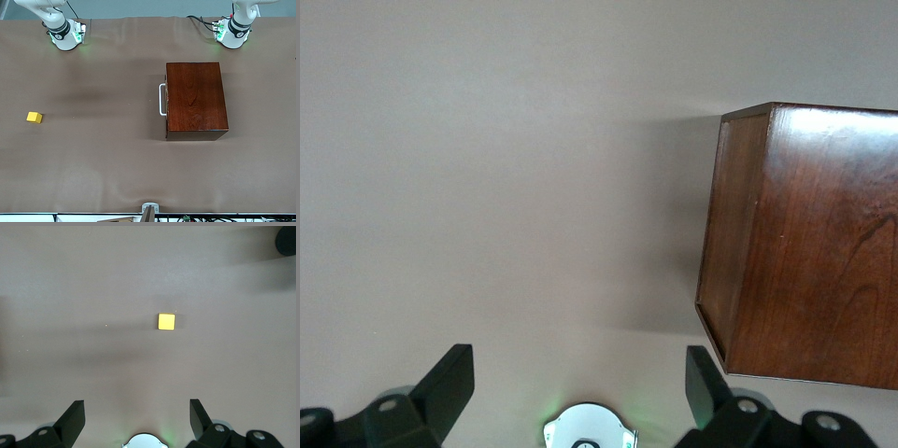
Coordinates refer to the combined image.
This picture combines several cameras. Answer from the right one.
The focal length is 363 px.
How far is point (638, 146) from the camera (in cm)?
62.0
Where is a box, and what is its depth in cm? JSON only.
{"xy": [815, 243], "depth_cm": 43.0}
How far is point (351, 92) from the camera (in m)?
0.625
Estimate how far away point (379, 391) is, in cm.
76.3
